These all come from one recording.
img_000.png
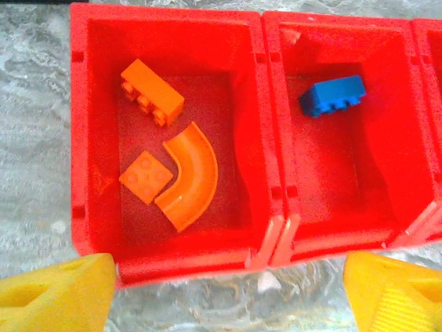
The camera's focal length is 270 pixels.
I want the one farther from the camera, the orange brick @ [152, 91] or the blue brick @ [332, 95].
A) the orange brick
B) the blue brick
B) the blue brick
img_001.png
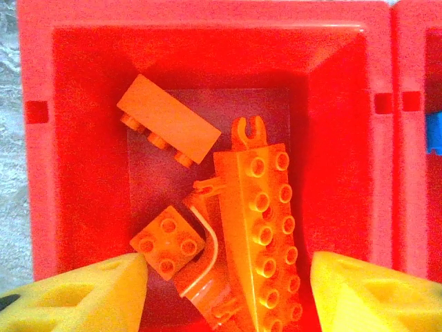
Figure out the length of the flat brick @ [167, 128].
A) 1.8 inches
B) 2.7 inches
A) 1.8 inches
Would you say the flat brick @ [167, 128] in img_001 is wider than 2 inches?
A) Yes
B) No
B) No
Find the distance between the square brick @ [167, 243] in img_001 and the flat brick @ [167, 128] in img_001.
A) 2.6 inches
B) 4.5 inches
A) 2.6 inches
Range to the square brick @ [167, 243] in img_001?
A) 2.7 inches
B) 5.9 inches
B) 5.9 inches
